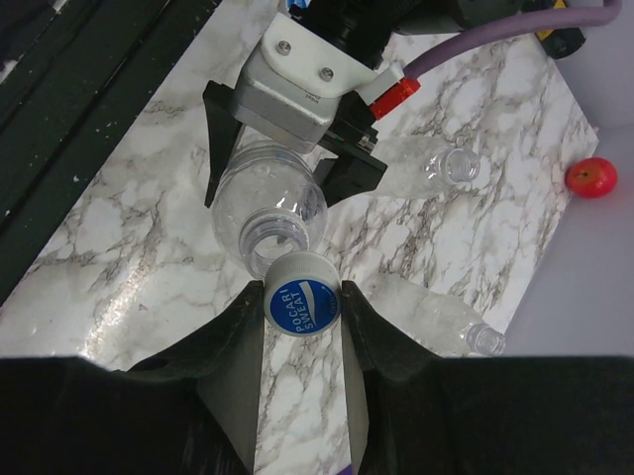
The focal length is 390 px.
Q1. From the camera, how far is pixel (169, 236)?
[1] 226 millimetres
[2] 421 millimetres
A1. [2]

Q2. does pixel (27, 320) exceed 650 millimetres in distance from the camera
[1] Yes
[2] No
A2. [2]

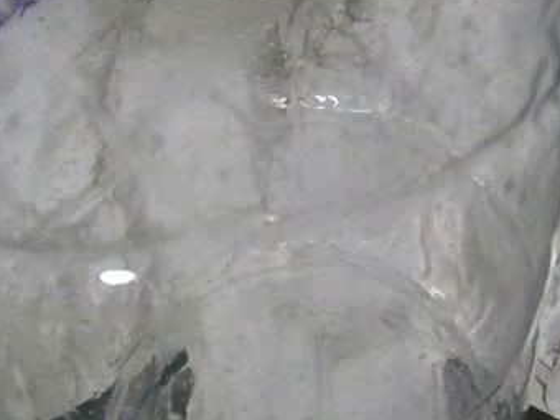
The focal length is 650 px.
Q3. From the camera, how far is pixel (534, 61)?
[1] 191 millimetres
[2] 320 millimetres
A3. [2]

Q4. does pixel (537, 182) exceed 190 millimetres in distance from the camera
[1] No
[2] Yes
A4. [2]

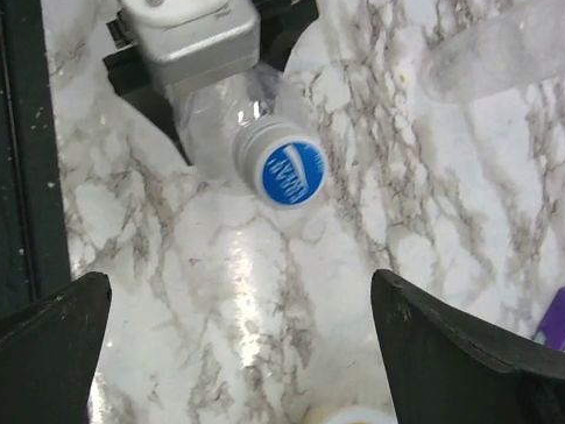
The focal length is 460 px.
Q5. From the camera, how far is pixel (442, 233)?
[1] 1018 millimetres
[2] 483 millimetres
A5. [2]

Q6. does pixel (213, 54) exceed 300 millimetres in distance from the camera
[1] No
[2] Yes
A6. [1]

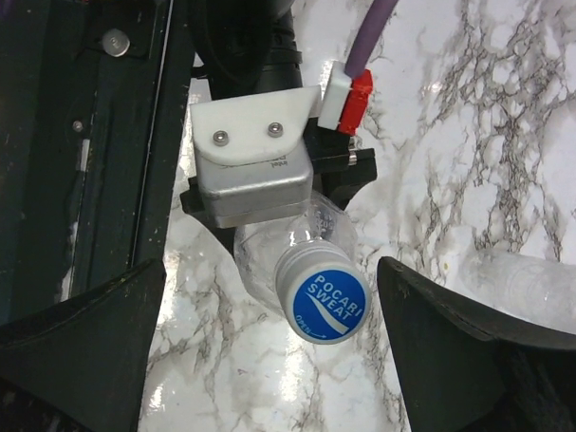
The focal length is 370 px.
Q7. From the camera, how far is pixel (112, 299)?
[1] 73 millimetres
[2] 105 millimetres
[3] 149 millimetres
A7. [2]

Q8. does pixel (196, 283) exceed 200 millimetres in distance from the camera
[1] Yes
[2] No
A8. [1]

